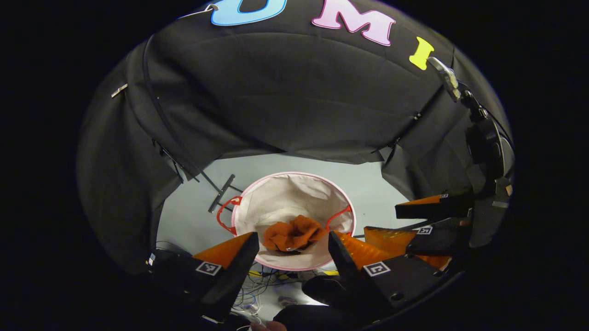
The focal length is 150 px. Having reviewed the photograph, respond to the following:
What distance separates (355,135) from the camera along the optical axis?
0.853 metres

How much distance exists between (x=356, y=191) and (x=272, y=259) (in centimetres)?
81.9

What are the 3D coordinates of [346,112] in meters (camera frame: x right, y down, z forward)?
(0.270, -0.329, 0.673)

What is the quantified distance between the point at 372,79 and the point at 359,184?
797mm

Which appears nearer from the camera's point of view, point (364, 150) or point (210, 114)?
point (210, 114)

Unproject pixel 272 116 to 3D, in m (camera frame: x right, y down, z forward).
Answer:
(-0.105, -0.290, 0.668)

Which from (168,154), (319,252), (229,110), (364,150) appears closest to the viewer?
(319,252)

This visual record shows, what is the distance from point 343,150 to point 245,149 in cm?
66.0

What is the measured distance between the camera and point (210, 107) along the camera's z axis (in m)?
0.573

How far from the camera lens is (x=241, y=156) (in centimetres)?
97.1

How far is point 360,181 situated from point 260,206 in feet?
2.590

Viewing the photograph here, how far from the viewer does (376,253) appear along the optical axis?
0.083 meters

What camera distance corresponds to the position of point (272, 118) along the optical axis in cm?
68.1

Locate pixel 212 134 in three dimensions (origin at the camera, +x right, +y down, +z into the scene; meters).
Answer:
(-0.466, -0.219, 0.730)

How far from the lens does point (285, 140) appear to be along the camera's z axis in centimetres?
83.9

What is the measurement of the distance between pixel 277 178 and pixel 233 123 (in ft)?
1.466

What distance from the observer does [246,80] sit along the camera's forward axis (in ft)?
1.553

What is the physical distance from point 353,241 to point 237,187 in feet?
2.974

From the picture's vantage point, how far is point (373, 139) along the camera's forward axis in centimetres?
89.2

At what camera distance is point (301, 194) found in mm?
547

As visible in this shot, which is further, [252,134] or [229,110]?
[252,134]

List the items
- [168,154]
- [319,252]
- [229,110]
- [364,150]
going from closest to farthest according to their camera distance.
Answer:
1. [319,252]
2. [229,110]
3. [168,154]
4. [364,150]

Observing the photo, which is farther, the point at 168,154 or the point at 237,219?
the point at 168,154
